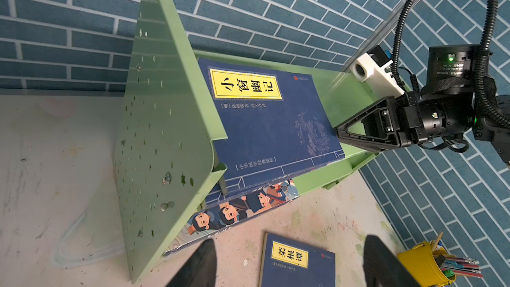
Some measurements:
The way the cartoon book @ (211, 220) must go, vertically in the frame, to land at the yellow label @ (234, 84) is up.
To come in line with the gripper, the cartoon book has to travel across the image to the right.
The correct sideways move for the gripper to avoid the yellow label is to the right.
